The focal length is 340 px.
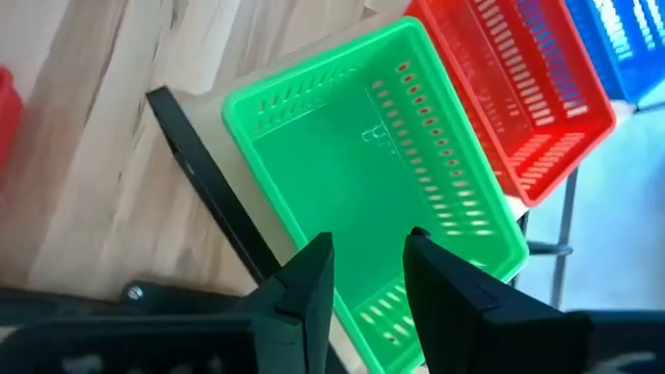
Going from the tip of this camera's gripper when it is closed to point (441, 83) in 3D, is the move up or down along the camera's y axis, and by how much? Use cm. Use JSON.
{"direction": "up", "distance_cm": 7.3}

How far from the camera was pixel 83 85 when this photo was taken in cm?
29.3

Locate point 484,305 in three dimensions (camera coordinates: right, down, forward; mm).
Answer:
(27, 22, 62)

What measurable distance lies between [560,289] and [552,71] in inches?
75.26

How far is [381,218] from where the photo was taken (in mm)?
231

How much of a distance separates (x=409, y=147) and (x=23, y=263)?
321 millimetres

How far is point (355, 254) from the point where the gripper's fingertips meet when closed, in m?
0.119

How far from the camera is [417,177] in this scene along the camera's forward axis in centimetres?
22.9

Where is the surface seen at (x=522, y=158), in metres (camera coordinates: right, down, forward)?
(0.146, -0.023, 0.267)

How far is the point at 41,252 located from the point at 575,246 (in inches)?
85.99

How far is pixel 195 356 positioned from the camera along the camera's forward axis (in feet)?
0.116

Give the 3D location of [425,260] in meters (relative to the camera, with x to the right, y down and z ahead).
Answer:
(0.022, 0.018, 0.085)

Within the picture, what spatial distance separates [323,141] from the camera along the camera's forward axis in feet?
0.727

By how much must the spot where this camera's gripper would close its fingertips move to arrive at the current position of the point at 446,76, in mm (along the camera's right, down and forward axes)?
(46, -77, 68)

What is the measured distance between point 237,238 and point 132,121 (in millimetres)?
213

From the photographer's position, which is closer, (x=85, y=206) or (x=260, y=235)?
(x=260, y=235)

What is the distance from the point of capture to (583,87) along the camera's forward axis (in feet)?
0.805

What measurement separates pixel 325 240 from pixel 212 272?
0.268 metres

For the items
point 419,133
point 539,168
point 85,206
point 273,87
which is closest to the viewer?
point 273,87

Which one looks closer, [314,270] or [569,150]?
[314,270]

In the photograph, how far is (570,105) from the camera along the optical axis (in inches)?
10.11

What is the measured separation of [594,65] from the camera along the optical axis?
258mm

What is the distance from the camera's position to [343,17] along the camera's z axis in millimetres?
394

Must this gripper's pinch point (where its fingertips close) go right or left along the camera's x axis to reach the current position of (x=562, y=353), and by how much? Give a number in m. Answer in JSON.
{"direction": "right", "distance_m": 0.018}

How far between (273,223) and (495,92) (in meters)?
0.217

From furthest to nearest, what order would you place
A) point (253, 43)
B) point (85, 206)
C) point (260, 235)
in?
1. point (253, 43)
2. point (85, 206)
3. point (260, 235)
